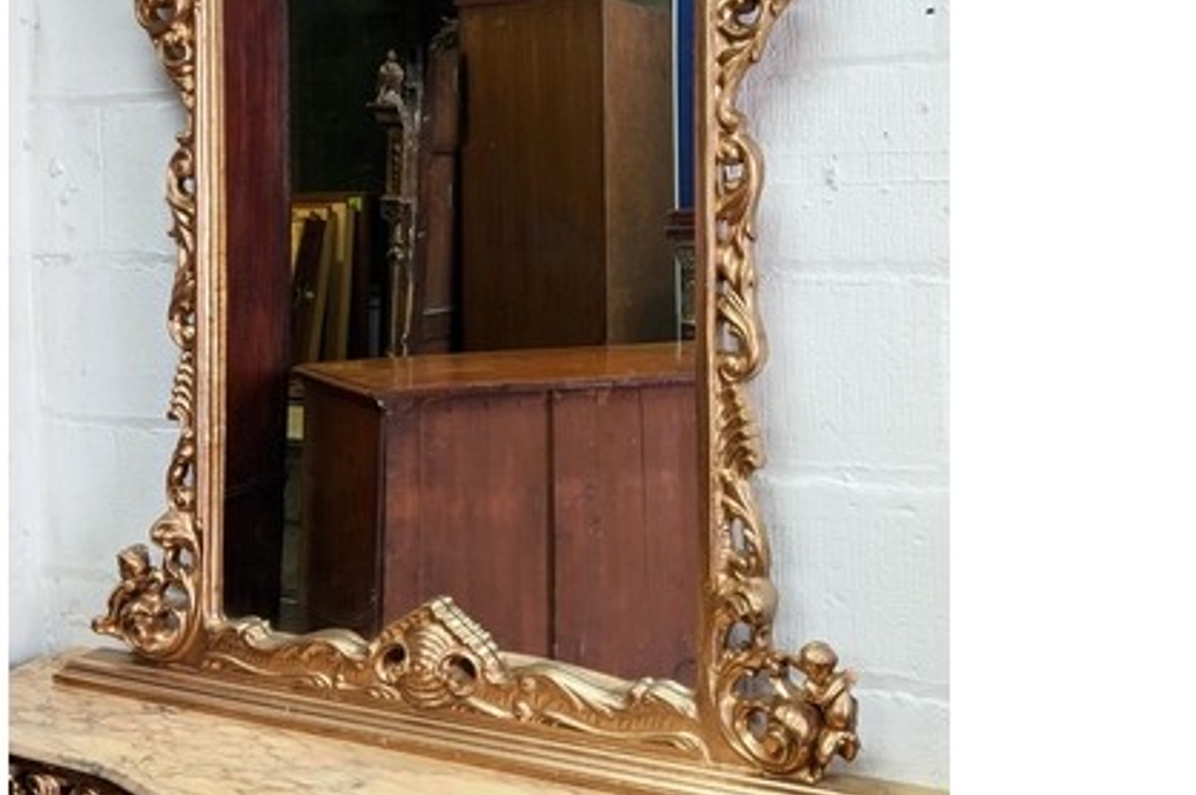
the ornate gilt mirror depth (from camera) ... 2.74 m
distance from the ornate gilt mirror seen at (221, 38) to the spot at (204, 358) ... 0.39 m
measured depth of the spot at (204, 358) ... 2.73 m
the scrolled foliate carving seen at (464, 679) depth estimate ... 2.50 m
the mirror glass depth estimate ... 2.56 m
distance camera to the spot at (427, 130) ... 2.58 m
